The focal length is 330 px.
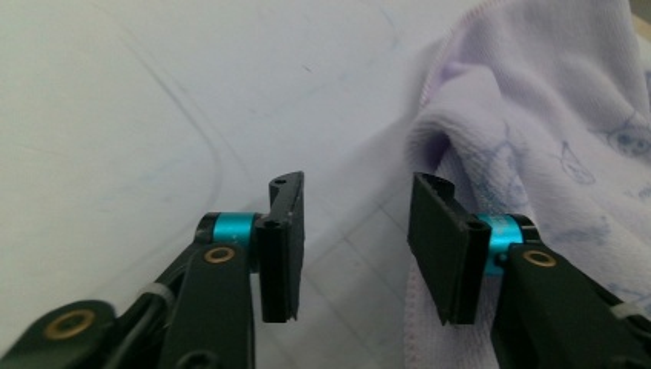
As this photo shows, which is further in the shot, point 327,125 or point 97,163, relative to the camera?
point 327,125

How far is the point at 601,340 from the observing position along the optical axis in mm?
51

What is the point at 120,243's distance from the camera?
9.9 centimetres

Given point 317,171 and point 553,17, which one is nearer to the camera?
point 317,171

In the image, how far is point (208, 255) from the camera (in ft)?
0.221

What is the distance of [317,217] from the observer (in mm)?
117

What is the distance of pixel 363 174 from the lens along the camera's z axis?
0.434 ft

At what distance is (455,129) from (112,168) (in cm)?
11.3

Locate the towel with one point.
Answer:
(490, 131)

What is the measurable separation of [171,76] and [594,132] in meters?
0.214

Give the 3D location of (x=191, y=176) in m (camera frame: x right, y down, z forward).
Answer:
(-0.046, -0.003, 0.116)

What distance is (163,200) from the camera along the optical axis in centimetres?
10.9

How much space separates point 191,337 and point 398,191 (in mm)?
98

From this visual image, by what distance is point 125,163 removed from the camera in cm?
11.3

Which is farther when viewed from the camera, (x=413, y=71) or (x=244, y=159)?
(x=413, y=71)

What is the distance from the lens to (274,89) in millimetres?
147

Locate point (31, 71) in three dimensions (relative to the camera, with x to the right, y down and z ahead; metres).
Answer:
(-0.111, -0.042, 0.125)

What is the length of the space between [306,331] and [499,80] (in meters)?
0.159
